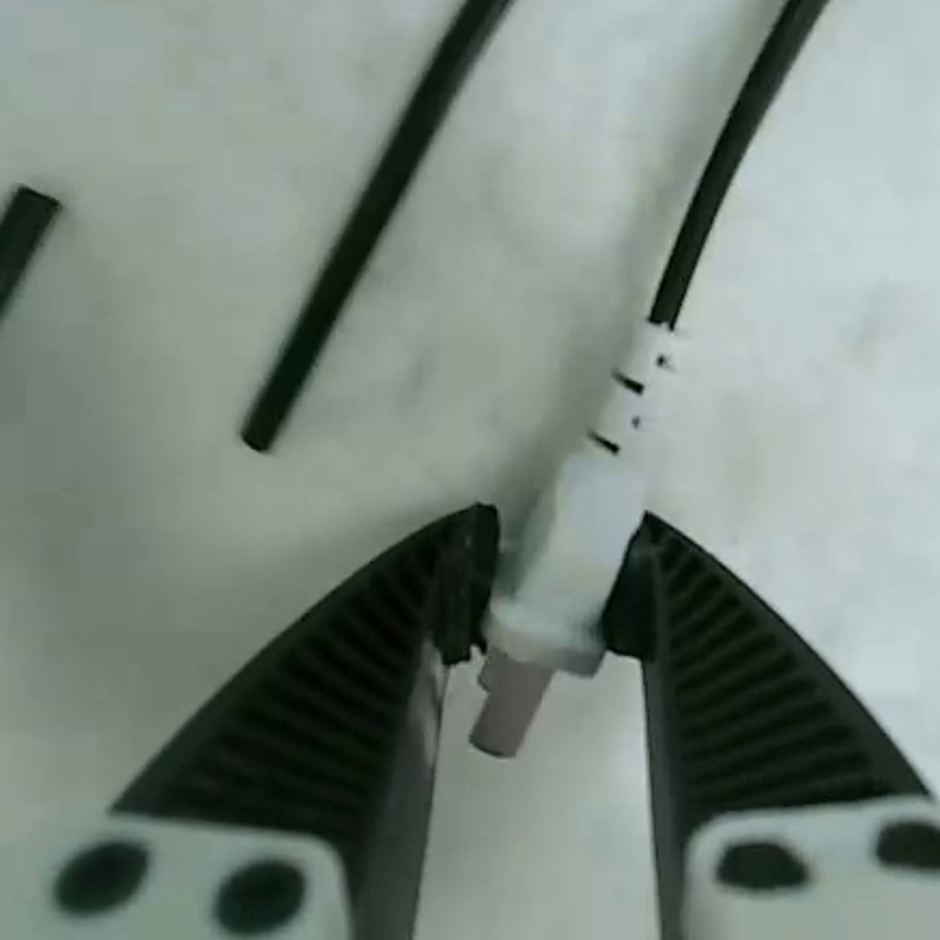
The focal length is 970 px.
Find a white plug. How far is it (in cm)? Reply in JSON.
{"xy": [560, 573], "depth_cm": 12.3}
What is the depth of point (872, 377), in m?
0.132
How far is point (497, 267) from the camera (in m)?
0.129
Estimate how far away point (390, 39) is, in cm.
11.7
